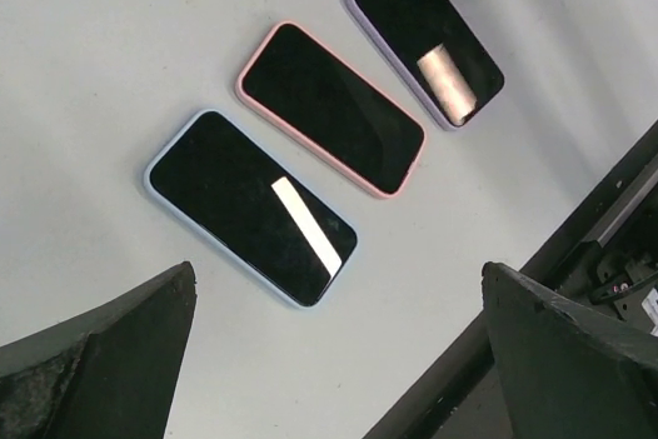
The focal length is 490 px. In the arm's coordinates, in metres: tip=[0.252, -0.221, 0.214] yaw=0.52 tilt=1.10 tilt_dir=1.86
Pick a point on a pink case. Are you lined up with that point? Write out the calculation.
Pink case: at (243, 96)
Going straight down, the gripper lands at: (220, 291)
Gap right in the picture ≈ 0.009 m
Gap up in the picture ≈ 0.137 m
Picture right, in the arm's axes = (cos(yaw), sin(yaw)) = (cos(0.52), sin(0.52)) = (0.868, 0.497)
Picture up, in the arm's axes = (-sin(yaw), cos(yaw)) = (-0.497, 0.868)
Move = gap right × picture right + gap up × picture up = 0.009 × (0.868, 0.497) + 0.137 × (-0.497, 0.868) = (-0.060, 0.123) m
Target = tip + move = (0.252, -0.221) + (-0.060, 0.123) = (0.192, -0.098) m
Distance to move = √((-0.060)² + 0.123²) = 0.137 m
Lined up (within 0.02 m)? 0.137 ≥ 0.02, so no
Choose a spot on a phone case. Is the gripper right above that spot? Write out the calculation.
Phone case: at (156, 196)
Going straight down, the gripper lands at: (220, 291)
Gap right in the picture ≈ -0.044 m
Gap up in the picture ≈ 0.060 m
Picture right, in the arm's axes = (cos(yaw), sin(yaw)) = (cos(0.52), sin(0.52)) = (0.868, 0.497)
Picture up, in the arm's axes = (-sin(yaw), cos(yaw)) = (-0.497, 0.868)
Move = gap right × picture right + gap up × picture up = -0.044 × (0.868, 0.497) + 0.060 × (-0.497, 0.868) = (-0.068, 0.030) m
Target = tip + move = (0.252, -0.221) + (-0.068, 0.030) = (0.184, -0.191) m
Distance to move = √((-0.068)² + 0.030²) = 0.074 m
Lined up (within 0.02 m)? 0.074 ≥ 0.02, so no
